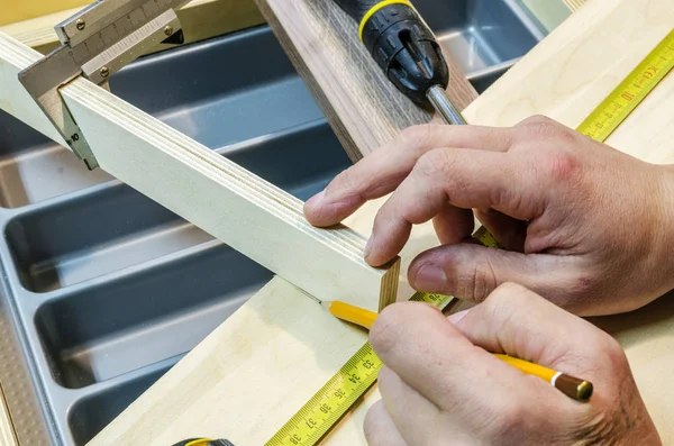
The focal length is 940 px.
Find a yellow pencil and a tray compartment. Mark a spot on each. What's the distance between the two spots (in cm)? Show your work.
Yellow pencil: at (521, 364), depth ≈ 40.3 cm
Tray compartment: at (144, 219), depth ≈ 65.3 cm
Gap in the image plane ≈ 22.3 cm
Depth gap = 65.3 - 40.3 = 25.0 cm
Distance = √(gap in the image plane² + depth gap²) = √(22.3² + 25.0²) = 33.5 cm
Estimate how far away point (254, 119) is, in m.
0.707
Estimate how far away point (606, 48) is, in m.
0.590
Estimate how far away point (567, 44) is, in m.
0.593
